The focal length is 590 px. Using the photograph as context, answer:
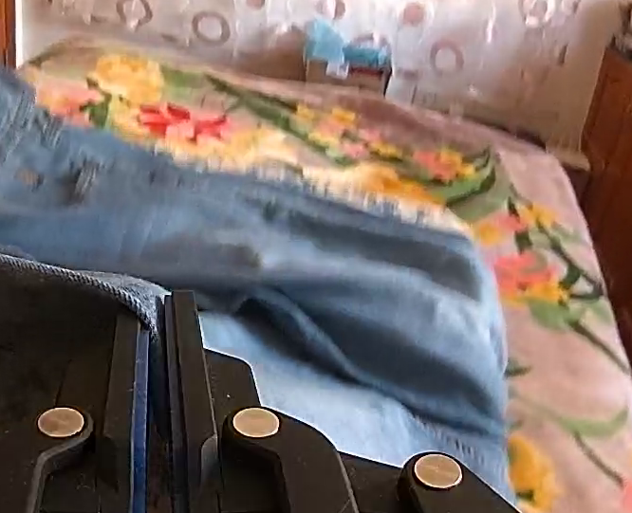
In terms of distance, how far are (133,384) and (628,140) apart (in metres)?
2.067

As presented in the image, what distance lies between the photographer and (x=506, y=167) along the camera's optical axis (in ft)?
4.670

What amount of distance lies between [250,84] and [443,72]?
0.944m

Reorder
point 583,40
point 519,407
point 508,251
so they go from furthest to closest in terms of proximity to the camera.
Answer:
point 583,40
point 508,251
point 519,407

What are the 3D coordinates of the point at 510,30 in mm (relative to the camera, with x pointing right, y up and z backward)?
(755, 780, -2019)

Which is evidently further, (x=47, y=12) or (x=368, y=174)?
(x=47, y=12)

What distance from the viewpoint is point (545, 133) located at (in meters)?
2.186

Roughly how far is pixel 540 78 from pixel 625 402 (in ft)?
5.282

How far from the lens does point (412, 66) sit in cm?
215.1

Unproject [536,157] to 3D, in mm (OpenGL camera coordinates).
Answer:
(607, 238, -1526)

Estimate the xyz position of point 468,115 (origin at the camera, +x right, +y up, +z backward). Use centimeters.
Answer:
(59.9, 50.9, -219.6)

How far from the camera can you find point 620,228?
70.59 inches

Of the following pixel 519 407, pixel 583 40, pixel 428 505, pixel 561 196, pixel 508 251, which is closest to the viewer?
pixel 428 505

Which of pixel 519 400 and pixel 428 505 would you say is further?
pixel 519 400

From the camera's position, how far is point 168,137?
3.815ft

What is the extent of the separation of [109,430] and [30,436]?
0.011 m

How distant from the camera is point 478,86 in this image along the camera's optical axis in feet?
7.027

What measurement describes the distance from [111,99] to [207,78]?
306 mm

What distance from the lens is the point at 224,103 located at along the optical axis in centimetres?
136.2

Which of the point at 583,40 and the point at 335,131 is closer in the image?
the point at 335,131

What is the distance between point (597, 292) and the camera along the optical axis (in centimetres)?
102.6

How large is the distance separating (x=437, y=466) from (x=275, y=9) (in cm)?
224.3

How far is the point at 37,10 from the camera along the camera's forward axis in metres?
2.184
